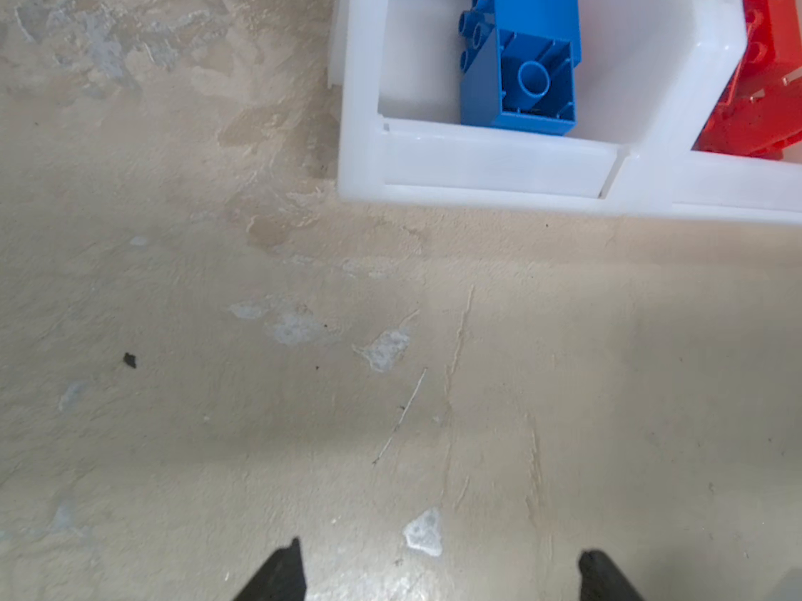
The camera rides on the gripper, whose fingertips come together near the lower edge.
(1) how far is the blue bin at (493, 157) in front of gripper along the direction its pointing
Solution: Still 11.2 cm.
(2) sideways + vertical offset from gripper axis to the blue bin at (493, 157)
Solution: The alignment correction needed for the blue bin at (493, 157) in the gripper frame is 2.0 cm right and 5.6 cm up.
